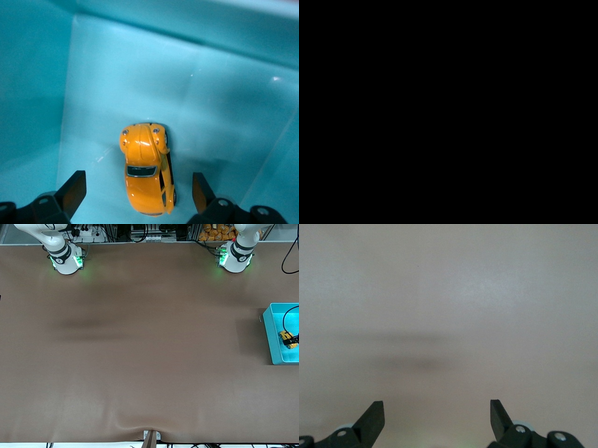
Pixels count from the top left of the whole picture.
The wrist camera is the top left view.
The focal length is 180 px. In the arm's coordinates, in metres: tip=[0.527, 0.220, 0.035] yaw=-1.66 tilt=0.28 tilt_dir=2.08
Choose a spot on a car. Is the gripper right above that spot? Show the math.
Car: pixel (147, 168)
Spot straight below the gripper: (140, 180)
Error right in the picture ≈ 0.005 m
Error up in the picture ≈ 0.010 m
Picture right, in the arm's axes = (cos(yaw), sin(yaw)) = (cos(-1.66), sin(-1.66)) = (-0.089, -0.996)
Picture up, in the arm's axes = (-sin(yaw), cos(yaw)) = (0.996, -0.089)
Move = error right * picture right + error up * picture up = 0.005 * (-0.089, -0.996) + 0.010 * (0.996, -0.089) = (0.010, -0.006) m
Target = tip + move = (0.527, 0.220) + (0.010, -0.006) = (0.537, 0.214) m
Distance to move = sqrt(0.010^2 + (-0.006)^2) = 0.012 m
Lined up (within 0.02 m)? 0.012 < 0.02, so yes
